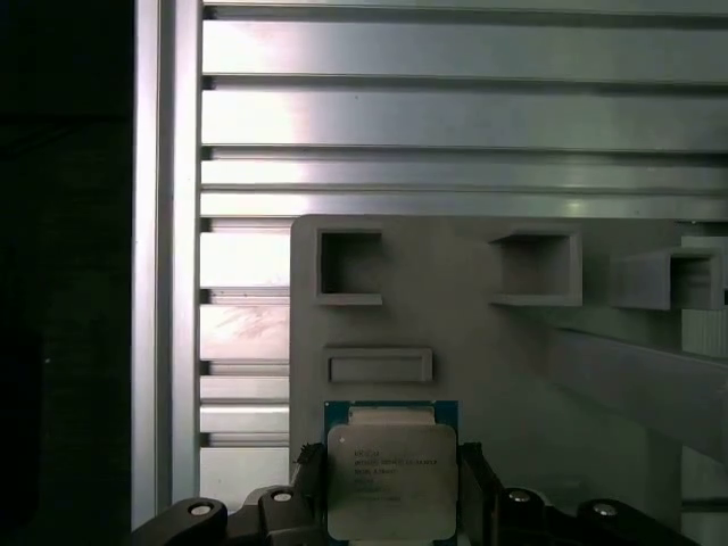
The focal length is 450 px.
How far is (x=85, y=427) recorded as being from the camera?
1057mm

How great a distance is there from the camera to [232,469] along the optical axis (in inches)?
9.80

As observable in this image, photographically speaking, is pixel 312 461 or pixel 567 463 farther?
pixel 567 463

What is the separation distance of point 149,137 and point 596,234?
253mm

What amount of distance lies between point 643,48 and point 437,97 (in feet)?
0.401

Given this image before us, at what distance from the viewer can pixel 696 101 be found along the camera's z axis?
0.256 meters

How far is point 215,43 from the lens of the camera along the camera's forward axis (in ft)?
0.821

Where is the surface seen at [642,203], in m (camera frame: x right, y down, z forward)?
(0.160, -0.044, 0.255)

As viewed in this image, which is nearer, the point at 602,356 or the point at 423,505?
the point at 423,505

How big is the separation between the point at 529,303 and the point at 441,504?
0.334 feet

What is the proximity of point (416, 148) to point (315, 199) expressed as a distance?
2.50 inches

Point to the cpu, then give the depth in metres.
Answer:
(390, 491), 0.147 metres

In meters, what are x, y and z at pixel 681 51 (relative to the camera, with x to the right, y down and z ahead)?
(0.183, -0.130, 0.255)

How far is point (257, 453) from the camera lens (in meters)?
0.249

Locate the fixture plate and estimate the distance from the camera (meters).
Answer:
(478, 341), 0.246 meters

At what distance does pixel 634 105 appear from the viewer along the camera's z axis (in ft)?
0.836

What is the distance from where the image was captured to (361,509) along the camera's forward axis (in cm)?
14.7

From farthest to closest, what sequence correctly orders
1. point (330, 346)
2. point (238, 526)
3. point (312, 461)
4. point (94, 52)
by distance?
point (94, 52) → point (330, 346) → point (312, 461) → point (238, 526)

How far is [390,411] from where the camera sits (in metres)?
0.162
